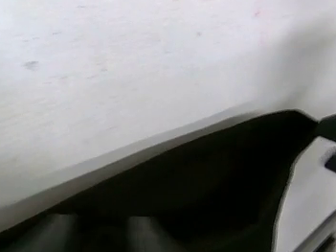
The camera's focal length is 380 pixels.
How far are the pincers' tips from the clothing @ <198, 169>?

4.9 inches

